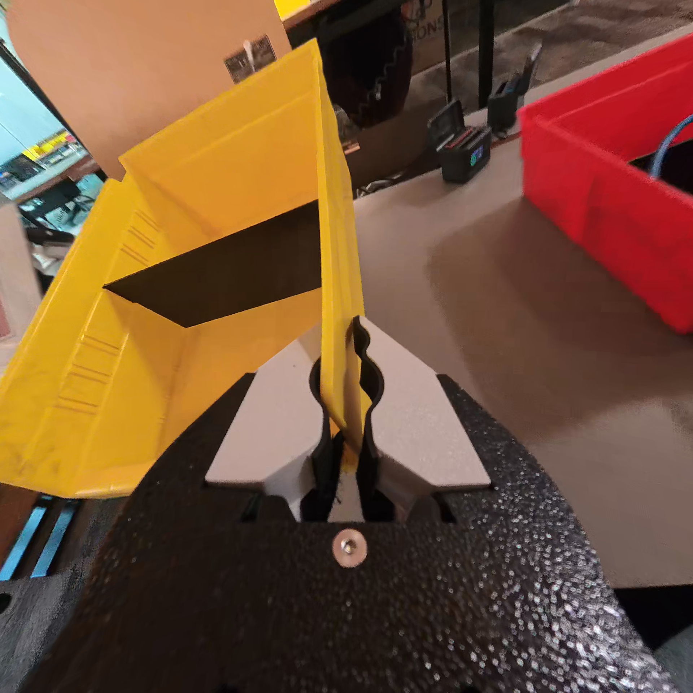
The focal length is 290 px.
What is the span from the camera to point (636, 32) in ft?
6.507

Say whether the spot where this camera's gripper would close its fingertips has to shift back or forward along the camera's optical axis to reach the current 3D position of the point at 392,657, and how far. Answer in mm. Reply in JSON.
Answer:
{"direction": "back", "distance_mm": 113}

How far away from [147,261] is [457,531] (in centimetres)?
31.2

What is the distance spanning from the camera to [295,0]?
4.436 feet

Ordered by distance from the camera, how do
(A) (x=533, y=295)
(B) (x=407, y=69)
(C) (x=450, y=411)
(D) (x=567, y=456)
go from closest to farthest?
1. (C) (x=450, y=411)
2. (D) (x=567, y=456)
3. (A) (x=533, y=295)
4. (B) (x=407, y=69)

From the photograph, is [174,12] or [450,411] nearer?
[450,411]

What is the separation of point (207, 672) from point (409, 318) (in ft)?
1.075

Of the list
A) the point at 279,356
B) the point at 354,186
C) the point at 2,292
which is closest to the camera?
the point at 279,356

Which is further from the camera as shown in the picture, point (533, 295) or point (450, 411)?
point (533, 295)

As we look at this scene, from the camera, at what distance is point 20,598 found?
1.047m

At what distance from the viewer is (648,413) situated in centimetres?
21.4

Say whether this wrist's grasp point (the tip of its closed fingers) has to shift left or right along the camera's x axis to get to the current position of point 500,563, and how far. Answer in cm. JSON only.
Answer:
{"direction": "right", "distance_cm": 2.5}

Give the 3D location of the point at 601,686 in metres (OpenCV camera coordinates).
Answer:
(0.032, 0.043, 0.037)

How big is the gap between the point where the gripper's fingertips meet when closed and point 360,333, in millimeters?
34

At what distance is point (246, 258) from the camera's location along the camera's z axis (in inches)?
8.35

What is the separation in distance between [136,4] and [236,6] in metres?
0.124

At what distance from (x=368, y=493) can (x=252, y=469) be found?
0.623 feet

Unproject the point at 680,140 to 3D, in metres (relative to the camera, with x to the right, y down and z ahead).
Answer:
(0.400, -0.246, 0.348)

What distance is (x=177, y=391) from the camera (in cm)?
25.0

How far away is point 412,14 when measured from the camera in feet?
9.216

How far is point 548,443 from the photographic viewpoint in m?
0.225

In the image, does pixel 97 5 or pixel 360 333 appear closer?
pixel 360 333

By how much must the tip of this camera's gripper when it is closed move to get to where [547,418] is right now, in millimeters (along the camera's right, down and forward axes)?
(162, 74, 83)

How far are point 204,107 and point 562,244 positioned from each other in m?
0.384

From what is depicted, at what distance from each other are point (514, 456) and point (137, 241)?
12.66 inches

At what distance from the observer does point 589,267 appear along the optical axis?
302 millimetres

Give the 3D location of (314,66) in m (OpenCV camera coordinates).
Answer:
(-0.024, -0.209, 0.216)
